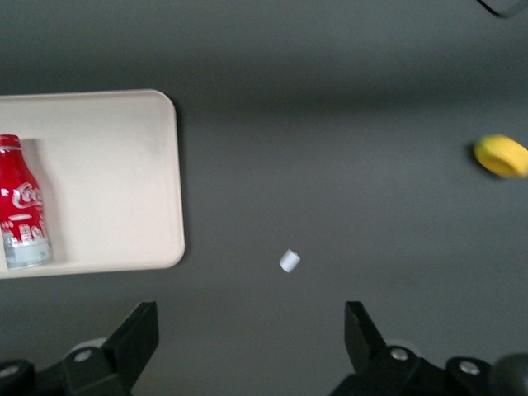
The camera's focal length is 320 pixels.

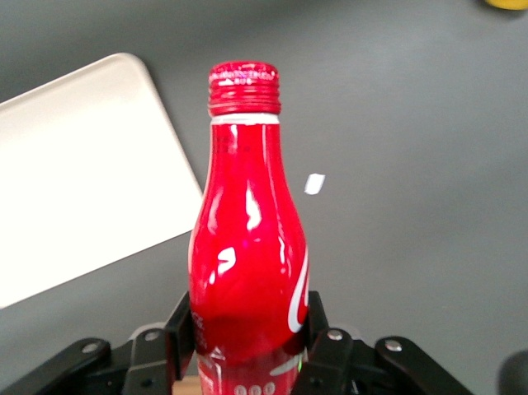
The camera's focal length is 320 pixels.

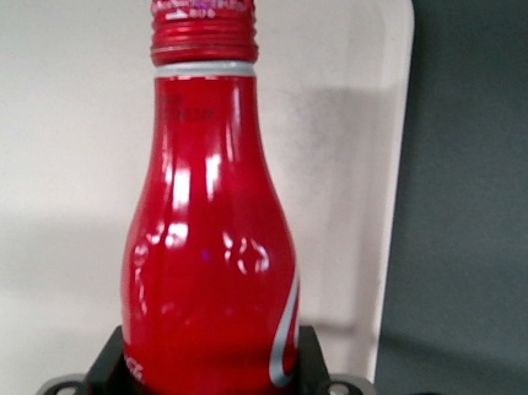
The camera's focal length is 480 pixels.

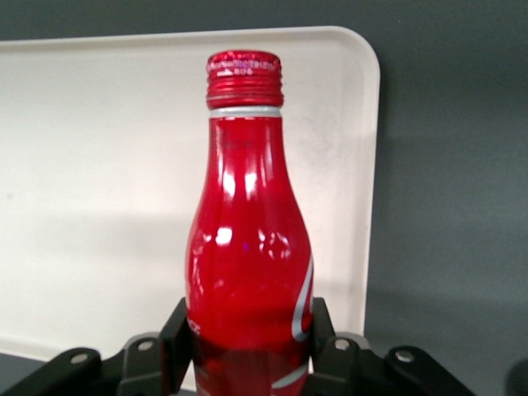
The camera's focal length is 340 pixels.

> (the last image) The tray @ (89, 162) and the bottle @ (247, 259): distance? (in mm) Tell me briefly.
About 236 mm.
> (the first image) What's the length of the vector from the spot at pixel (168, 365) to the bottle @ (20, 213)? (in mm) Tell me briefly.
About 319 mm, straight-line.
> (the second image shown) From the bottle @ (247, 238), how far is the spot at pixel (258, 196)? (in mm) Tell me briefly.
That's roughly 16 mm.
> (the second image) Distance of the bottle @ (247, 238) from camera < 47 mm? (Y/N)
N
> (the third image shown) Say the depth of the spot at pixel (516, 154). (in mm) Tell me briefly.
It's 198 mm away.
